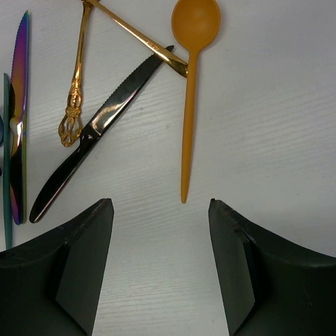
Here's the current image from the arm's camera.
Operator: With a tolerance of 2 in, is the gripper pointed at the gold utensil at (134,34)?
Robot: Yes.
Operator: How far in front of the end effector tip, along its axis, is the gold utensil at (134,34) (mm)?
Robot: I'd say 169 mm.
